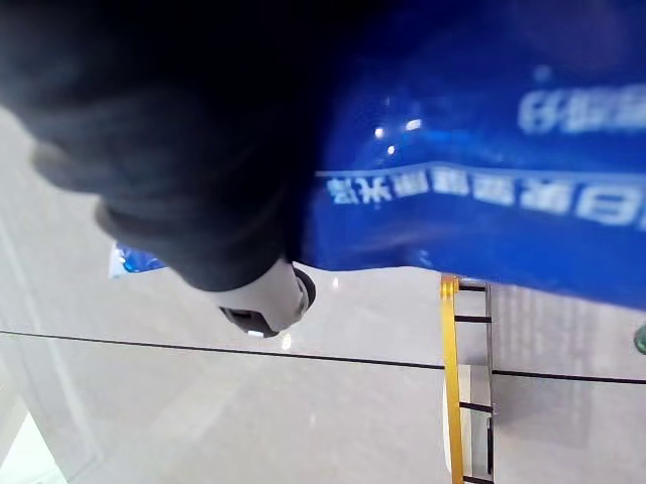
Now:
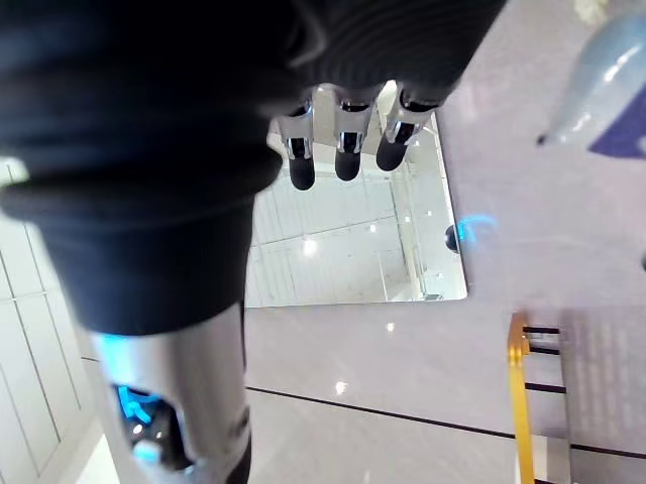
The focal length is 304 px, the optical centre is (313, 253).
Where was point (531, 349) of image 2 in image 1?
[460, 288]
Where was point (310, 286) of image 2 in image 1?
hidden
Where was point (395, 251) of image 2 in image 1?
hidden
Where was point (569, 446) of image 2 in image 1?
[490, 371]
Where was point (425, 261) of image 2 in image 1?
hidden
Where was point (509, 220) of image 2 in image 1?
hidden
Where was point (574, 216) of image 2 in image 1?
hidden
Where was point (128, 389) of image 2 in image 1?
moved
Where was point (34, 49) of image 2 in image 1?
on the gripper
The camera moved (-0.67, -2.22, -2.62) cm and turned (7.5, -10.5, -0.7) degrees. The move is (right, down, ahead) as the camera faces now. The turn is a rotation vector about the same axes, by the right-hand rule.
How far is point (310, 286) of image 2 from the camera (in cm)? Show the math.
In image 1: hidden, so can't triangulate
Depth ≈ 56.8 cm
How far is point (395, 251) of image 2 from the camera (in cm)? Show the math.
In image 1: hidden, so can't triangulate
Depth ≈ 46.6 cm
